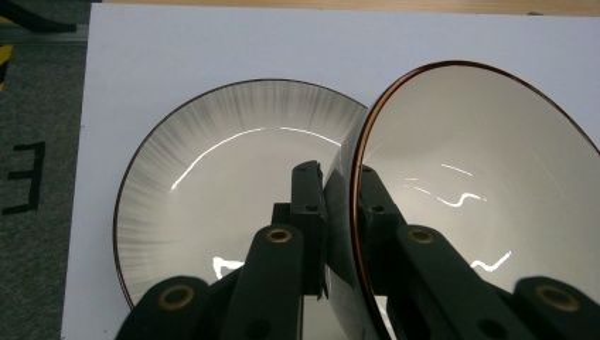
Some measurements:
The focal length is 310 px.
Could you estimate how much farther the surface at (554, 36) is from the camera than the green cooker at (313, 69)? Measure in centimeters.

Not in view

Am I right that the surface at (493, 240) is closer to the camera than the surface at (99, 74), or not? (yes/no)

Yes

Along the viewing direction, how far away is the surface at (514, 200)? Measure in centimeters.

10.9 cm

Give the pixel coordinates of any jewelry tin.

Not in the image

